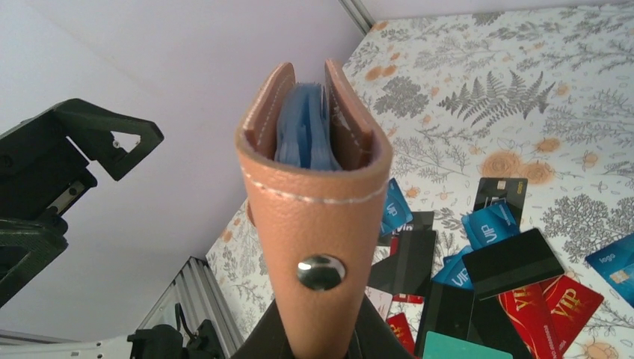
[request] quick q: the surface at (199, 325) under 35 cm from the cam?
[reply] nope
[request] Along the viewing direction, how far away is the surface at (484, 53)?
[reply] 51.0 cm
[request] Does the surface at (514, 257) lie farther from the camera than the surface at (228, 187)?
[reply] nope
[request] closest to cam between the surface at (117, 265) and the surface at (391, 318)?
[reply] the surface at (391, 318)
[request] How far from the camera would you say the surface at (425, 323) is?
[reply] 36.9 cm
